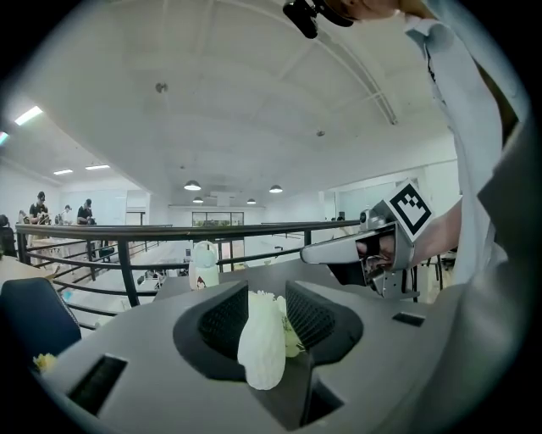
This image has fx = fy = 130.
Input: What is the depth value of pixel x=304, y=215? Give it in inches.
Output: About 219.1 inches
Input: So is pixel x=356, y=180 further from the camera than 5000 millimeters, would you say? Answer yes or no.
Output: No
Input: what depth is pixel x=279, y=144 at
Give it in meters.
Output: About 3.749 meters
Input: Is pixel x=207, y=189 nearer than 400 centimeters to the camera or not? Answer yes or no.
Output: No
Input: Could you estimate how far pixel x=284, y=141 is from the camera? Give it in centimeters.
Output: About 364.9 centimeters
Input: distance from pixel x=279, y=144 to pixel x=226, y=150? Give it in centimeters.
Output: About 170.4 centimeters
